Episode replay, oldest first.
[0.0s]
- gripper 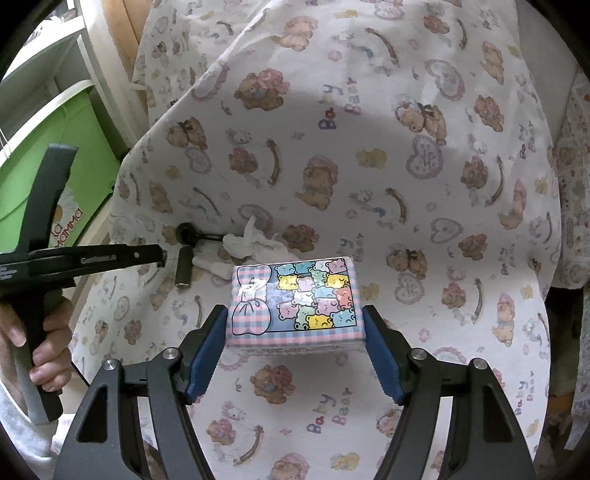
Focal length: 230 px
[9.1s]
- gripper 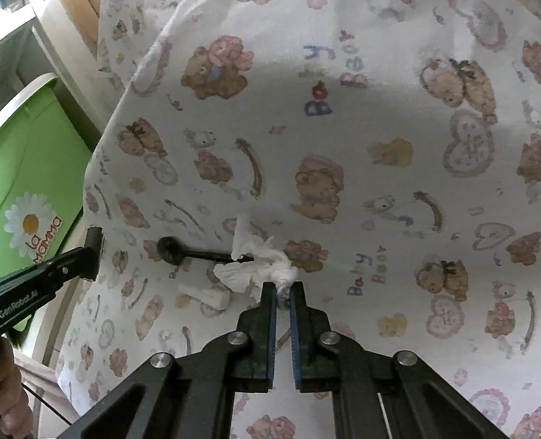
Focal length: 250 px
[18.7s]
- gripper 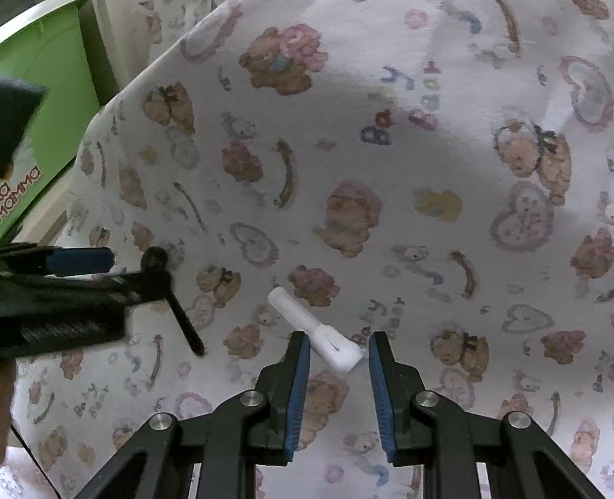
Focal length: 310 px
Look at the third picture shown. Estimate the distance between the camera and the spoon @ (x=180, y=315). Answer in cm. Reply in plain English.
19.2 centimeters, roughly.

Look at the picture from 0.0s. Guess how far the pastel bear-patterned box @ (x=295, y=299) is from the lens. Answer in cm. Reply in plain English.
About 11.5 centimeters from the camera.

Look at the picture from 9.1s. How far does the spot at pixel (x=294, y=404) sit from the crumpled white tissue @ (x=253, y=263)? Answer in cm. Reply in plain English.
About 9.3 centimeters, straight-line.

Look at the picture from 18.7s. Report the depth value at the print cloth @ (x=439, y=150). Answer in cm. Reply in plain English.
Looks like 9.4 centimeters.

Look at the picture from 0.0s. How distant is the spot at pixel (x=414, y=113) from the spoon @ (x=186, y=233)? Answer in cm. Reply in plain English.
About 24.6 centimeters.

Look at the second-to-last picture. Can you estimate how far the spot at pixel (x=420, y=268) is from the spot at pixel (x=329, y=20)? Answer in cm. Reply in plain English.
roughly 15.2 centimeters

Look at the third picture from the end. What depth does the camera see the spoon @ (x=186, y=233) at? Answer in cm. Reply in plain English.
That's 23.8 centimeters.

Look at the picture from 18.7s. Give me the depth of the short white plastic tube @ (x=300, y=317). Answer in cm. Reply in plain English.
Approximately 13.6 centimeters.

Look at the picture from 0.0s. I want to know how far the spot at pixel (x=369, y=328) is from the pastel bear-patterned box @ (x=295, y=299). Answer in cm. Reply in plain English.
They're about 4.1 centimeters apart.

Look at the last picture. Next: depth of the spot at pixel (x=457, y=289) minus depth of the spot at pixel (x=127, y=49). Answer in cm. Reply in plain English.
Looks like -19.9 centimeters.

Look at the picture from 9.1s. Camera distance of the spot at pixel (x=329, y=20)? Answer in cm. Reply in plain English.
About 7.5 centimeters from the camera.

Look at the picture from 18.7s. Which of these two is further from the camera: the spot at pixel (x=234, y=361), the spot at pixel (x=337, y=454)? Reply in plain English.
The spot at pixel (x=234, y=361) sits farther back.

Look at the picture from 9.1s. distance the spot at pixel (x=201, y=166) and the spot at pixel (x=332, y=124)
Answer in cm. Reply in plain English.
About 7.8 centimeters apart.

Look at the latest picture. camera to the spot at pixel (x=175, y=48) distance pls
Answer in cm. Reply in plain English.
10.8 centimeters, roughly.

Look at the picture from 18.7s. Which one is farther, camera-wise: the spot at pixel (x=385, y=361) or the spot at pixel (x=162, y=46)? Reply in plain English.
The more distant is the spot at pixel (x=162, y=46).

